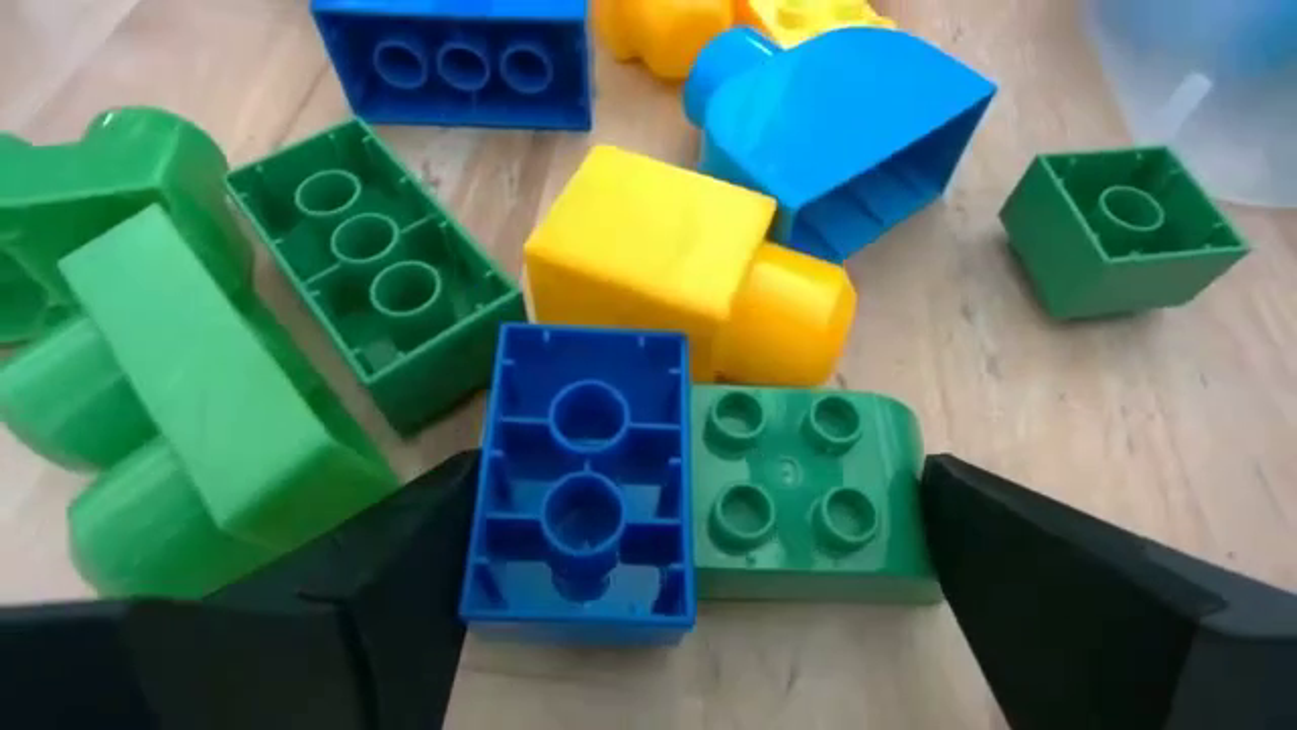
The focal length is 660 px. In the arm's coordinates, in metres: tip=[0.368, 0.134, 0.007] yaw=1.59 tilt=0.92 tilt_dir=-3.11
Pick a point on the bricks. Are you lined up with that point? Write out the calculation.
Bricks: at (584, 481)
Where the gripper would land if it went straight down: (715, 480)
Error right in the image ≈ -0.019 m
Error up in the image ≈ -0.010 m
Image right, in the arm's axes = (cos(yaw), sin(yaw)) = (cos(1.59), sin(1.59)) = (-0.019, 1.000)
Image up, in the arm's axes = (-sin(yaw), cos(yaw)) = (-1.000, -0.019)
Move = error right × image right + error up × image up = -0.019 × (-0.019, 1.000) + (-0.010) × (-1.000, -0.019) = (0.010, -0.019) m
Goal = tip + move = (0.368, 0.134) + (0.010, -0.019) = (0.378, 0.115) m
Distance to move = √(0.010² + (-0.019)²) = 0.021 m
Lined up (within 0.02 m)? 0.021 ≥ 0.02, so no
